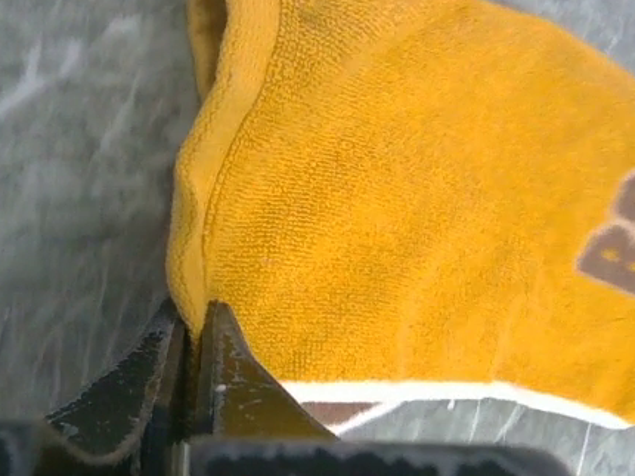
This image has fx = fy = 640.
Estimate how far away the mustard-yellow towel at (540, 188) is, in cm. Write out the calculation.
Real span: about 13.2 cm
Edges: (478, 395), (584, 44)
Span in pixels = sqrt((584 - 478)^2 + (395 - 44)^2) = 367 px
Depth = focal length * real span / span in pixels = 640 * 13.2 / 367 = 23.0 cm
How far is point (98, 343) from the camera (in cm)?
14.3
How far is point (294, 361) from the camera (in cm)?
16.8
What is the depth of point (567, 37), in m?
0.227
